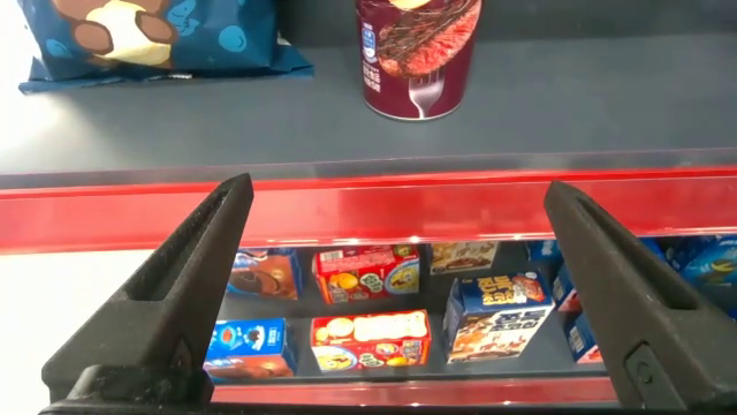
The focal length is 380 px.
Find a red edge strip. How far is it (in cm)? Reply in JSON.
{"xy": [477, 205], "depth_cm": 20.6}
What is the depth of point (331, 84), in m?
0.25
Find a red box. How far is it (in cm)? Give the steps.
Position in the image: (372, 340)
Opposite edges: (311, 345), (430, 336)
Apparent size = sqrt((430 - 311)**2 + (345 - 336)**2) = 119 px
Actual size ~ 14.4 cm
Distance from the camera = focal length * actual size / apparent size = 380 * 14.4 / 119 = 46.0 cm
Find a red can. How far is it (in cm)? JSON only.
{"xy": [418, 32], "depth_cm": 18.6}
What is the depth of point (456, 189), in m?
0.20
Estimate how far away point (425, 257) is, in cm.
55.8
